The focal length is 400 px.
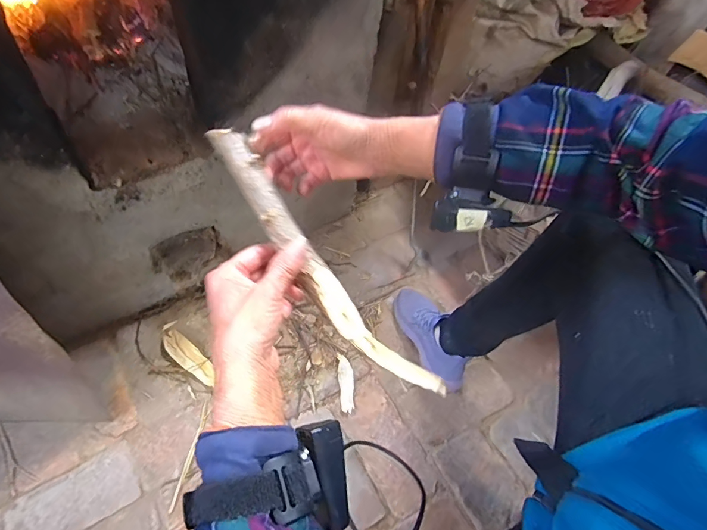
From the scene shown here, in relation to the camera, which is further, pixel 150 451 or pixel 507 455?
pixel 507 455

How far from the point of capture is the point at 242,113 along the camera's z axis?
63.2 cm

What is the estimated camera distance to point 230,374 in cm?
25.8

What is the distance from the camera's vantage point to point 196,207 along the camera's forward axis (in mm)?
737

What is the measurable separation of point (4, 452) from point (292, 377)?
0.544 meters

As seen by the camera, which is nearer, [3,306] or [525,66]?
[3,306]

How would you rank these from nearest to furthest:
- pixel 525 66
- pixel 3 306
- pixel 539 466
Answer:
pixel 539 466
pixel 3 306
pixel 525 66

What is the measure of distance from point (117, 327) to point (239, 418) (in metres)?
0.730

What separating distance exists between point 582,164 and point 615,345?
0.269 meters

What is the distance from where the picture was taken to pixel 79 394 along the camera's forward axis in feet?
2.223

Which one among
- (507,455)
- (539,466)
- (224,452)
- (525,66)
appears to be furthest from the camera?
(525,66)

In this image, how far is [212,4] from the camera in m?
0.503

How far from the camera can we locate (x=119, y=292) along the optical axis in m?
0.782

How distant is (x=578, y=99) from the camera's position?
323 mm

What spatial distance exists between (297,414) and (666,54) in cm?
128.7

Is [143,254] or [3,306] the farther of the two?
[143,254]

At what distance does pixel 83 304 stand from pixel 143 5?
0.628 metres

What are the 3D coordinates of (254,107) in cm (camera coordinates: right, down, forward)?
(-16.7, -26.0, 64.2)

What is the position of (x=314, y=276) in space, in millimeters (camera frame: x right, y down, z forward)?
(-34, 10, 327)

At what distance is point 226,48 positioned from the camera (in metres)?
0.550

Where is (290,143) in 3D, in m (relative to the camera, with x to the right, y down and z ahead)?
(-0.067, -0.126, 0.407)

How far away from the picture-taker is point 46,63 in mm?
648

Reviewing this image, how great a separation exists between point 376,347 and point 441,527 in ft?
1.729
